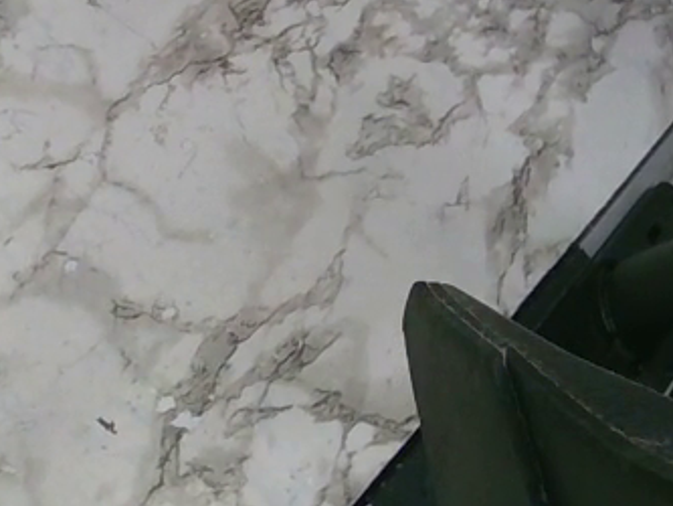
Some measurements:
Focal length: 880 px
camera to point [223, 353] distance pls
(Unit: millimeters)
371 mm
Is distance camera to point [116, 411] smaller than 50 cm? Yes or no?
yes
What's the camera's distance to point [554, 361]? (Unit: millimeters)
113 mm
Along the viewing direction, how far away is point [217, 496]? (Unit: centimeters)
35 cm
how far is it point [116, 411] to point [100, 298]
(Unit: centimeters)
5 cm
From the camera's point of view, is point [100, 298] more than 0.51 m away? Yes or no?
no
